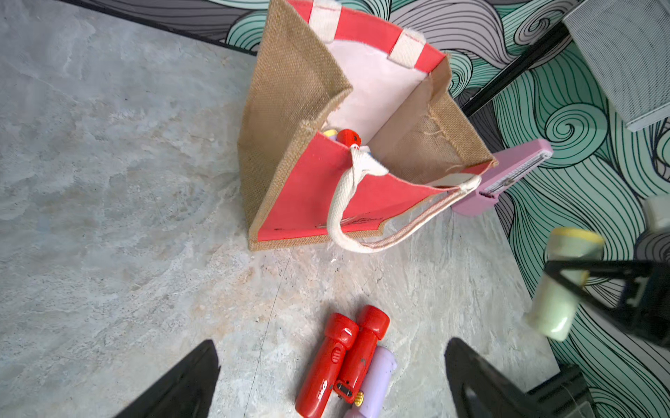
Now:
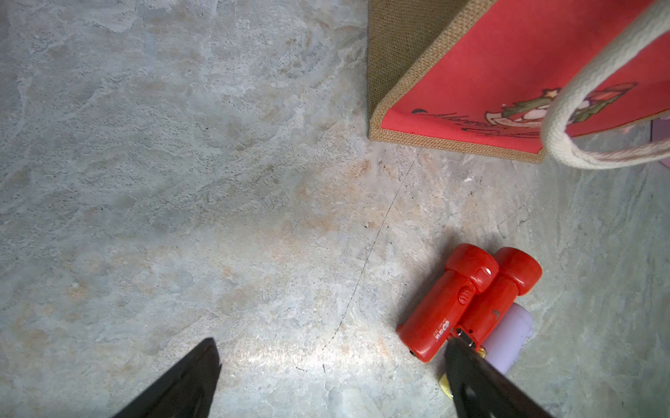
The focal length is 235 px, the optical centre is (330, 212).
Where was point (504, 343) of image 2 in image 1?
[375, 383]
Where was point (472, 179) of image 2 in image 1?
[336, 259]
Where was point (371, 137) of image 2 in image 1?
[251, 249]
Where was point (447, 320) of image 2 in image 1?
[325, 380]
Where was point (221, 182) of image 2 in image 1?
[118, 323]
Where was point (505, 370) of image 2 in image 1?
[380, 404]
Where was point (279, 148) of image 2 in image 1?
[173, 278]
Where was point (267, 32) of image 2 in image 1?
[155, 191]
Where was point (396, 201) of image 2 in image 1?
[279, 293]
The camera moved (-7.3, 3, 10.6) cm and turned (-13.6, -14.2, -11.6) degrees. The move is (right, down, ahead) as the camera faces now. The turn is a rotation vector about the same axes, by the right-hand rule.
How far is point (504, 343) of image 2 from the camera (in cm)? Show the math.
Match in image 1: (375, 383)
Lens distortion: small, but non-square pixels can throw off triangulation
Estimated depth ≈ 24.4 cm
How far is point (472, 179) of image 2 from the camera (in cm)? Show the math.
Match in image 1: (336, 259)
Lens distortion: small
Corrected for the turn = (336, 259) rotated by (13.6, 14.2, 11.6) degrees = (391, 210)
Shift in x = 391 - 472 = -81 px
Pixels from centre = 391 - 330 = 61 px
Depth = (focal length × move right - pixels from centre × move ahead) / shift = (235 × (-7.3) - 61 × 10.6) / (-81) = (-1715.5 - 646.6) / (-81) = -2362.1 / (-81) = 29.2 cm
